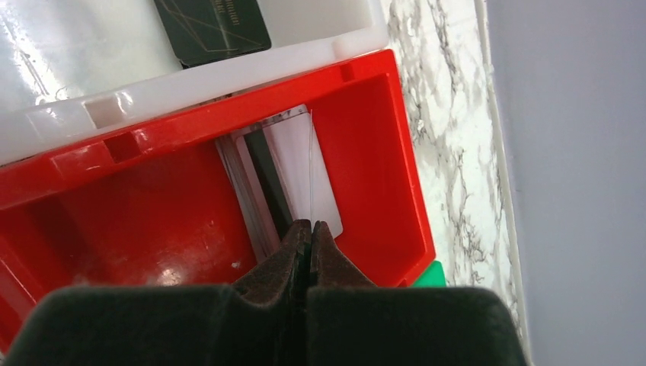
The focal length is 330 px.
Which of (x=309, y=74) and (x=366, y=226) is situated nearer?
(x=309, y=74)

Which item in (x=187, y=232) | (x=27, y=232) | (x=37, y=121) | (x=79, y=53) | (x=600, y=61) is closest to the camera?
(x=37, y=121)

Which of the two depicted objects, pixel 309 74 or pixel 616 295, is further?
pixel 616 295

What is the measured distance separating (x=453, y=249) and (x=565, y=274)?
8.67 inches

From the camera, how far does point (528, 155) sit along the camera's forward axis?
427mm

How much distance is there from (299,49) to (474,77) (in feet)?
1.030

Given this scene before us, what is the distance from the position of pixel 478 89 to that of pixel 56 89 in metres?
0.385

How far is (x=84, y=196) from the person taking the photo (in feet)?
0.470

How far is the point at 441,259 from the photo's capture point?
0.346m

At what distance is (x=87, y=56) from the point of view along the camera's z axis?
0.470 feet

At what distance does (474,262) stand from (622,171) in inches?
7.36

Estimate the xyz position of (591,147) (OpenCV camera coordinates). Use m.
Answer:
(0.302, -0.042, 0.370)

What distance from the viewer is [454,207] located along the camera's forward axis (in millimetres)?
357

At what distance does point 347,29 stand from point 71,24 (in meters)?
0.122

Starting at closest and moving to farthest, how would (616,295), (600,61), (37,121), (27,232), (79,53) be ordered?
1. (37,121)
2. (27,232)
3. (79,53)
4. (600,61)
5. (616,295)

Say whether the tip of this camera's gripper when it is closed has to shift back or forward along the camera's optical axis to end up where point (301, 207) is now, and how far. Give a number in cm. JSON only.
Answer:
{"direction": "forward", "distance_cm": 5.7}

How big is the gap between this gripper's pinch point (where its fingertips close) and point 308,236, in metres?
0.030

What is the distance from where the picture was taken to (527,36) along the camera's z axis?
1.216 feet

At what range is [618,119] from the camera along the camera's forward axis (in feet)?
1.122

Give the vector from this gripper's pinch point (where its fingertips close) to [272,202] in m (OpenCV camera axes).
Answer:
(-0.026, -0.009, 0.045)

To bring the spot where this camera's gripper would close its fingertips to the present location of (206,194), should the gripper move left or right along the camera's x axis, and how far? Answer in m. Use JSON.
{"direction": "left", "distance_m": 0.059}

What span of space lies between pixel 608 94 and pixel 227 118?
0.408 metres

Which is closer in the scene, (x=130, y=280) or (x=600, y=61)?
(x=130, y=280)

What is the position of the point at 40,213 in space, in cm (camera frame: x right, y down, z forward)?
(-11.7, 1.2, 13.4)

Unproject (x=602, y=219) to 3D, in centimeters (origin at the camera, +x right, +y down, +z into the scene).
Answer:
(33.5, 4.1, 39.3)

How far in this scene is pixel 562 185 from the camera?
1.347 feet

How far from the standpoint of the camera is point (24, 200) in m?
0.081
